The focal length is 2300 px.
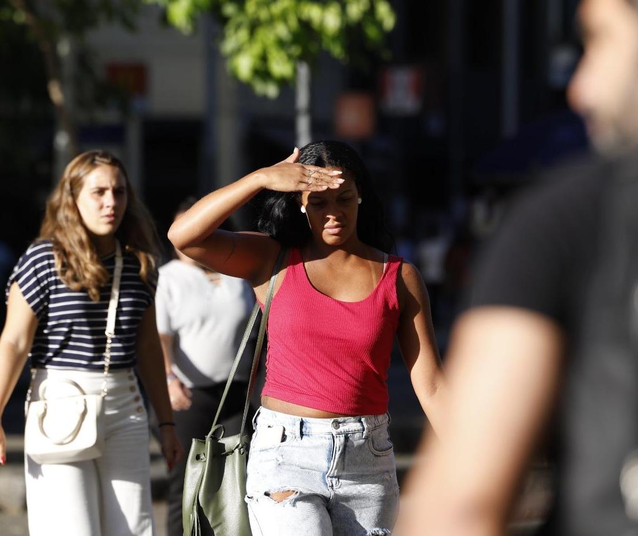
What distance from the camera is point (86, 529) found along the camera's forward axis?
26.0 feet

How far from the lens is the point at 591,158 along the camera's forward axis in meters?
2.90

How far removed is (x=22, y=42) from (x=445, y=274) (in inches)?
440

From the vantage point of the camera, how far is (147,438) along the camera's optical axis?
27.7 feet

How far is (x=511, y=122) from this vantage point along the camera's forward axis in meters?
59.4

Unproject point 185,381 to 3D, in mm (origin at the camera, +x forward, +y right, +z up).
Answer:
(10352, -602, -513)

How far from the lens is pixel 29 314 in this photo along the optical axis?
8125 millimetres

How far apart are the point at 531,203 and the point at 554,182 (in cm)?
4

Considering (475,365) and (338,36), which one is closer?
(475,365)

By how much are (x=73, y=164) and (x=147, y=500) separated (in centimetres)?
134

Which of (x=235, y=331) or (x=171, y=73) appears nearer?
(x=235, y=331)

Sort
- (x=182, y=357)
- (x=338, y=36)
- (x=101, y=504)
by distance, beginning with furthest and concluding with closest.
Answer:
(x=338, y=36) > (x=182, y=357) > (x=101, y=504)

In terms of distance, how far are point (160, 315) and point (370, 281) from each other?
371 centimetres

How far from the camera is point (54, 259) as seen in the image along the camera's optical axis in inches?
328

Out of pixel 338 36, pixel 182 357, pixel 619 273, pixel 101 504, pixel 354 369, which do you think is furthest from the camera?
pixel 338 36

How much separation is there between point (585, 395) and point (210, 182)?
112 ft

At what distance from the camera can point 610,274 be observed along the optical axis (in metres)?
2.72

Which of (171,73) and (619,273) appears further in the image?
(171,73)

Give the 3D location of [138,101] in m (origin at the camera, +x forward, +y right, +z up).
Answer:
(37.94, -2.98, 2.75)

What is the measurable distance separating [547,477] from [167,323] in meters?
7.36

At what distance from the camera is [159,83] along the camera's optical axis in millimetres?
38562

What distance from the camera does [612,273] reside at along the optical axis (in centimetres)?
271

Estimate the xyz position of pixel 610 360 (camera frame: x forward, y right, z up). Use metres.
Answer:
(2.68, 0.34, -0.11)
